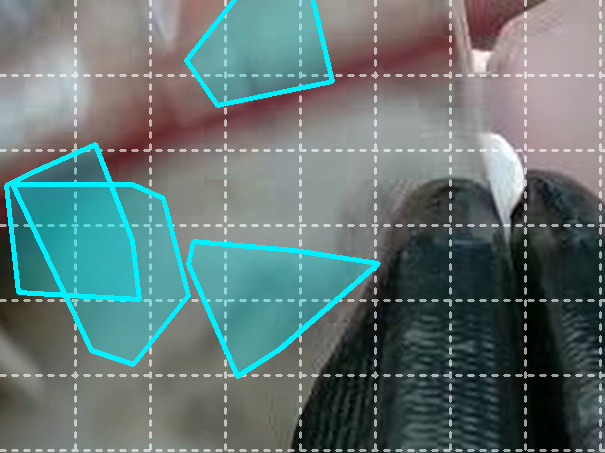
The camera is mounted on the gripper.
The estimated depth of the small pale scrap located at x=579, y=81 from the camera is 12 cm.
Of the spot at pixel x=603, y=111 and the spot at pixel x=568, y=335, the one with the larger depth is the spot at pixel x=603, y=111.
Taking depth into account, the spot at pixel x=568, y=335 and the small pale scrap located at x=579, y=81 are 7 cm apart.
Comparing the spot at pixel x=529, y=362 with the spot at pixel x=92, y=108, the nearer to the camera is the spot at pixel x=529, y=362.
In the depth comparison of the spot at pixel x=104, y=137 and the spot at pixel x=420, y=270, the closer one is the spot at pixel x=420, y=270.
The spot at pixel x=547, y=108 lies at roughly 12 cm from the camera.
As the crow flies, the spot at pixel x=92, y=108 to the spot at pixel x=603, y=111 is 27 cm.
